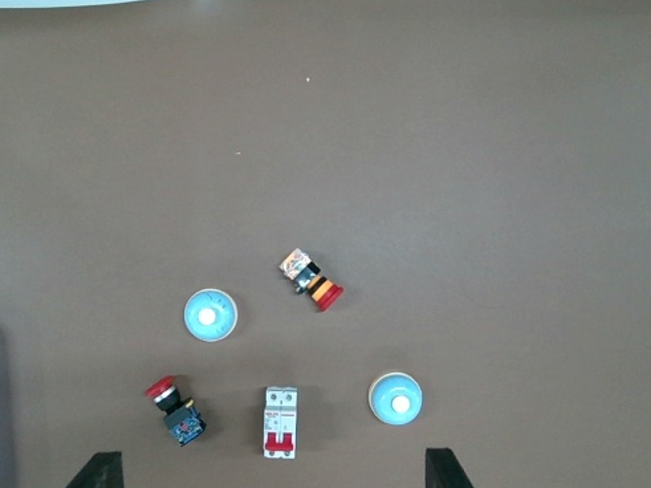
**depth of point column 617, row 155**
approximately 26.2 inches

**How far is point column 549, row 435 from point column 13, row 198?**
approximately 28.7 inches

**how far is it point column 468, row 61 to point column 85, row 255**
approximately 21.2 inches

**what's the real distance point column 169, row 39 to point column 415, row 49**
approximately 12.2 inches

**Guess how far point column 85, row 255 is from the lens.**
approximately 24.5 inches

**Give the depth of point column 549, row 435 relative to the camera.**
approximately 24.9 inches

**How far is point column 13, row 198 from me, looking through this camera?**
approximately 24.5 inches

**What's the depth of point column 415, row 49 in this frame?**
approximately 26.2 inches

